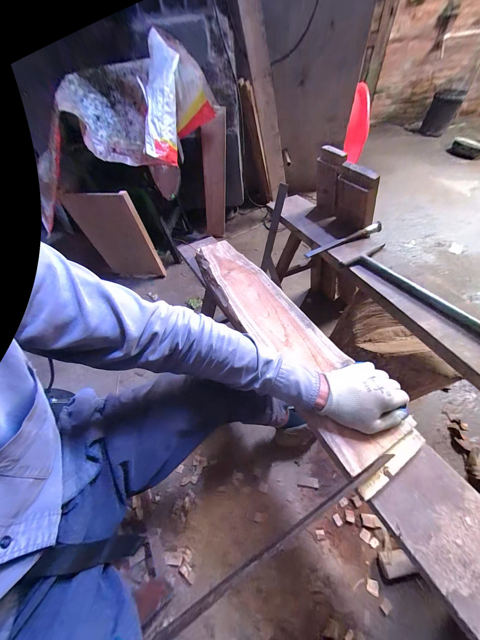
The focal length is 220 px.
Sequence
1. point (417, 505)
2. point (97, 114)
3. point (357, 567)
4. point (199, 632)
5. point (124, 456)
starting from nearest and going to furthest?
point (417, 505) → point (124, 456) → point (199, 632) → point (357, 567) → point (97, 114)

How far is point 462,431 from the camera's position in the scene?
0.760 m

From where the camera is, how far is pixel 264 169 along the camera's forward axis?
5.038ft

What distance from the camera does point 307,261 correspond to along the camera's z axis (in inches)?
37.22

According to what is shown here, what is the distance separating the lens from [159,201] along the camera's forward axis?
114.0 cm

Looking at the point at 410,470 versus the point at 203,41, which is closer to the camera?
the point at 410,470

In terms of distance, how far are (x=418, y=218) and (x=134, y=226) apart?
1858mm

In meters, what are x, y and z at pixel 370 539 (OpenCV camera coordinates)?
(0.360, 0.603, 0.611)

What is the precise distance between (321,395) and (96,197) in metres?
1.342

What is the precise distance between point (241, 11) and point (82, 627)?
1992 mm

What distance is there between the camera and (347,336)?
72.1 centimetres

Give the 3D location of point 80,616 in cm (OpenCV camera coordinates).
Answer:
(-21.4, 39.9, 29.8)

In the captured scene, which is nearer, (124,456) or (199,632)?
(124,456)

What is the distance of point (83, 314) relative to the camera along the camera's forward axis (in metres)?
0.248

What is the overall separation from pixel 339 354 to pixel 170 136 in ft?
3.361

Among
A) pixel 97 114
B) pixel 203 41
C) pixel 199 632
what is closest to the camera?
pixel 199 632

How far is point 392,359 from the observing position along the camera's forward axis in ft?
1.963

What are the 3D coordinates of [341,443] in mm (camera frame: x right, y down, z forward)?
(149, 181, 325)

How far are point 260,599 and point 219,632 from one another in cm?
11.4

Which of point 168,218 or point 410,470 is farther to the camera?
point 168,218

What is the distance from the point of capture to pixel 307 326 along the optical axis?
1.538 feet

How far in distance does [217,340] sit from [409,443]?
12.91 inches

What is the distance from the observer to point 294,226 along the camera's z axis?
80.1 centimetres
